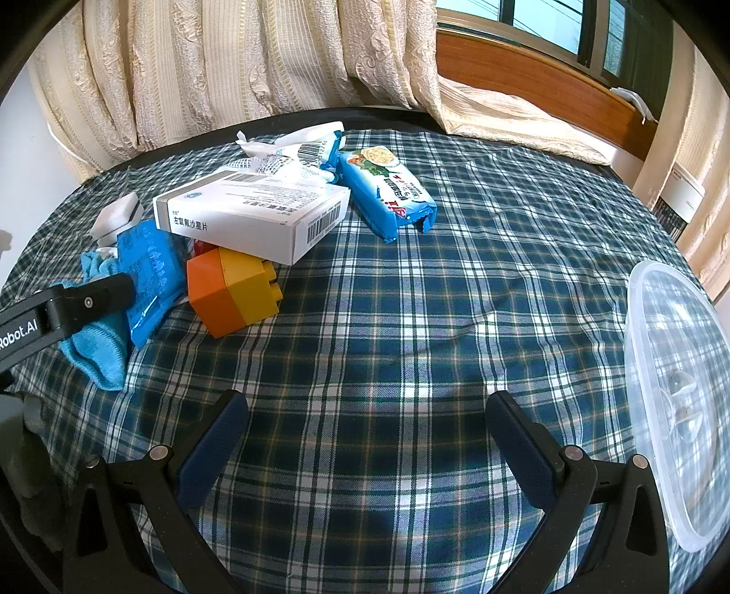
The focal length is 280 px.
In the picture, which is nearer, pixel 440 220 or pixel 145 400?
pixel 145 400

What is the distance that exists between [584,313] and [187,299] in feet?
0.803

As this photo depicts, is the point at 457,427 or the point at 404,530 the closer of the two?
the point at 404,530

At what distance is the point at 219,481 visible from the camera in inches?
3.52

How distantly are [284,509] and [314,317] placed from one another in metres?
0.091

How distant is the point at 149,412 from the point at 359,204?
0.180 m

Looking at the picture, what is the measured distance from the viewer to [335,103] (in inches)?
13.68

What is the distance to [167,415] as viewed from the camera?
0.339 ft

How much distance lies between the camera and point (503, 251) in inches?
6.67

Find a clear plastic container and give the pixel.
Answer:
(679, 401)

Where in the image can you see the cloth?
(98, 347)

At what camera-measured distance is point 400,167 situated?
0.608 feet

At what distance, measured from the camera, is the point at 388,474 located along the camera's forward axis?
96 mm

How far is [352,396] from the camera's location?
0.115 m

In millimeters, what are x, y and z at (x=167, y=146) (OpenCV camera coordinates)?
(-374, -306, 362)

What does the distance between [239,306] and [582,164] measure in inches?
20.57

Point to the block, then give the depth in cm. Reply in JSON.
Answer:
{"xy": [233, 291], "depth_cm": 11.6}

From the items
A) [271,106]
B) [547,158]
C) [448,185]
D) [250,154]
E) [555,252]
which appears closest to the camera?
[555,252]

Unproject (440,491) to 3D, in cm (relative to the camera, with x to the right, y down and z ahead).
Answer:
(2.9, 7.1, 9.0)

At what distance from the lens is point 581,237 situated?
0.188 m
